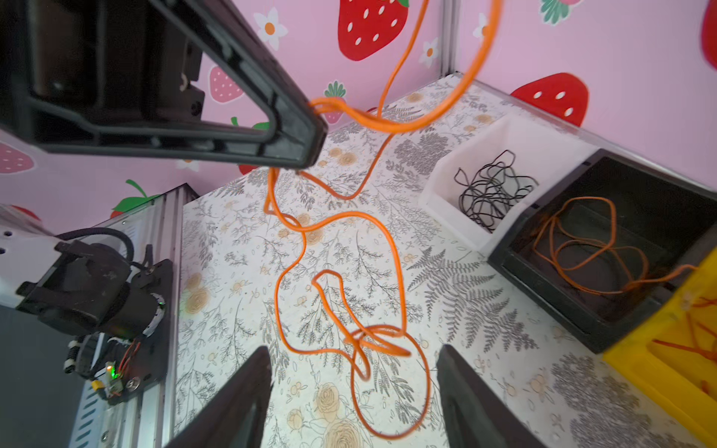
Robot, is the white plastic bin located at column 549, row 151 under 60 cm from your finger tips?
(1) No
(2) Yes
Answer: (2)
